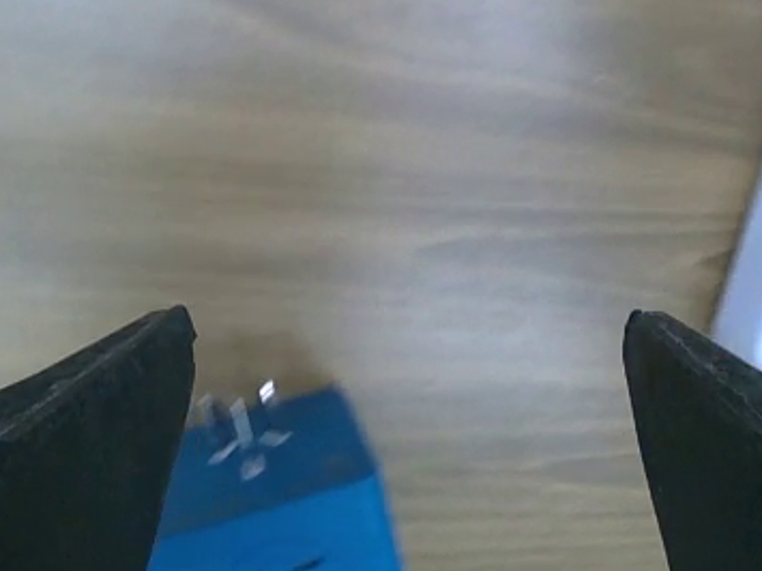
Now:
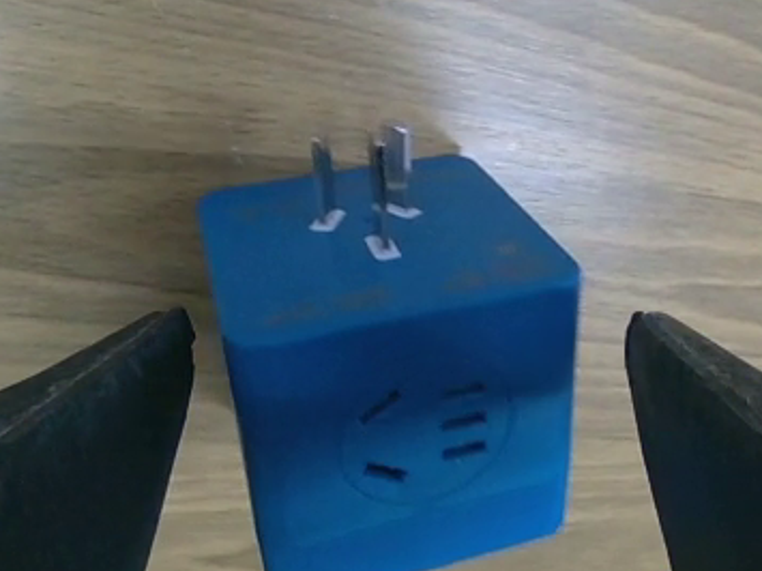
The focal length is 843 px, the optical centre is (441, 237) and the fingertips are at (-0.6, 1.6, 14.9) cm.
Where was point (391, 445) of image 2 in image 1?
out of view
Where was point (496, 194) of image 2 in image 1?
[344, 418]
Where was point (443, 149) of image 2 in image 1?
[316, 387]
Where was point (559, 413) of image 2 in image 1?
out of view
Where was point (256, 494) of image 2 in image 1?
out of view
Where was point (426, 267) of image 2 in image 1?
[278, 478]
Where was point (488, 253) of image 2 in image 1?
[323, 463]
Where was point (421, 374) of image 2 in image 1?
[275, 555]
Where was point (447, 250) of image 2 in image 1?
[288, 467]
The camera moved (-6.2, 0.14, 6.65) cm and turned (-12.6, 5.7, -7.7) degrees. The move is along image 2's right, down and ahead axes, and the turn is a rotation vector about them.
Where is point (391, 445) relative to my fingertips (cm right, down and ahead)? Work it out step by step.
Same point in image 1: out of view, so can't triangulate
Estimated depth: about 13.4 cm
Right of the camera = (x - centre x) * depth / focal length = (391 - 441) * 13.4 / 843 = -0.8 cm
Down from the camera = (y - centre y) * depth / focal length = (445 - 237) * 13.4 / 843 = 3.3 cm
Offset = (right, down, depth) - fingertips = (-0.8, 3.3, 13.4) - (-0.6, 1.6, 14.9) = (-0.2, 1.7, -1.5) cm
Would closing now pinch that exact spot? yes
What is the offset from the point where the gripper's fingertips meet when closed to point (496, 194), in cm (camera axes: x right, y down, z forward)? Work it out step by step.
Same point in image 1: (344, 418)
Lens distortion: small
Corrected for the turn = (344, 418) rotated by (12.6, -5.7, 7.7) degrees = (250, 212)
Disparity in x = 250 - 496 = -246 px
Pixels from centre = 250 - 441 = -191 px
Depth = (focal length * move right - pixels from centre * move ahead) / disparity = (843 * (-6.2) - (-191) * 6.65) / (-246) = (-5226.6 - (-1270.15)) / (-246) = -3956.45 / (-246) = 16.1 cm
Right of the camera = (x - centre x) * depth / focal length = (496 - 441) * 16.1 / 843 = 1.1 cm
Down from the camera = (y - centre y) * depth / focal length = (194 - 237) * 16.1 / 843 = -0.8 cm
Offset = (right, down, depth) - fingertips = (1.1, -0.8, 16.1) - (-0.6, 1.6, 14.9) = (1.7, -2.4, 1.2) cm
Would closing now pinch that exact spot? no
